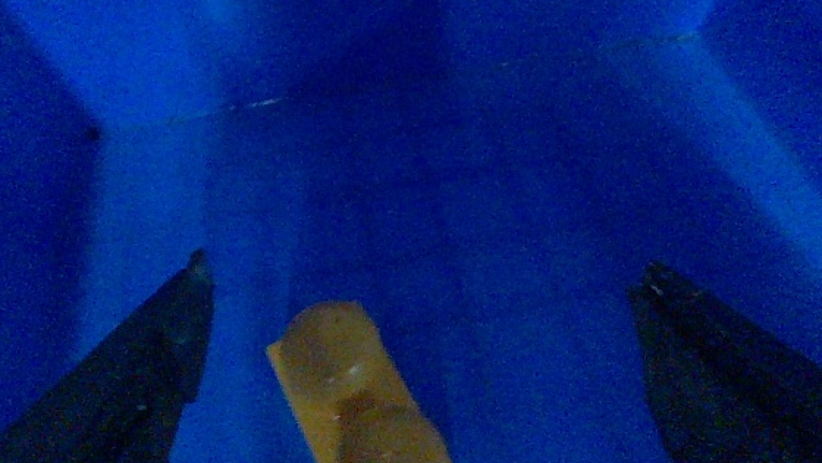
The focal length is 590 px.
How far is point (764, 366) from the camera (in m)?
0.07
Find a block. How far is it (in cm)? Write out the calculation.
Pixel: (360, 412)
Endpoints: (308, 444), (409, 393)
Size in the image = √((409 - 308)² + (444 - 393)²) = 113 px
Physical size ≈ 3.0 cm
Distance from the camera = focal length · physical size / size in the image = 590 · 3.0 / 113 = 15.7 cm
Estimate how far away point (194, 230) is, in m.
0.25
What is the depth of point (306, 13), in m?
0.25
